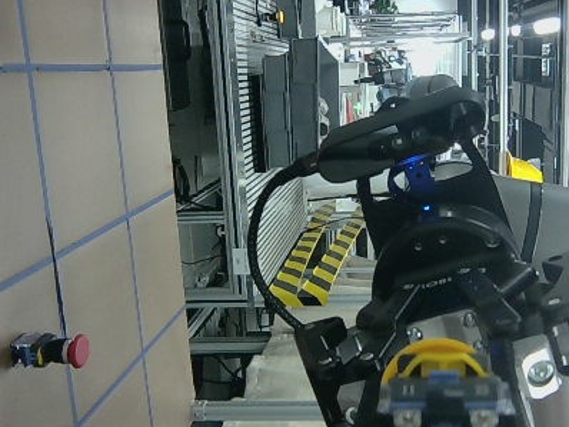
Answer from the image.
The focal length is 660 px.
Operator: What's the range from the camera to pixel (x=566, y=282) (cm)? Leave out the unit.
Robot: 26.3
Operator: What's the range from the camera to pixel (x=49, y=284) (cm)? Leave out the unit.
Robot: 87.5
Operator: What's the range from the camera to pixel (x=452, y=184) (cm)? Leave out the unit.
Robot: 33.3
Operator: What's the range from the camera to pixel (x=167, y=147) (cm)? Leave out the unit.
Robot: 130.7
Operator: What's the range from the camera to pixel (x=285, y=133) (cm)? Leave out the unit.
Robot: 210.3
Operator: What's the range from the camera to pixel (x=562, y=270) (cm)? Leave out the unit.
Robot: 28.3
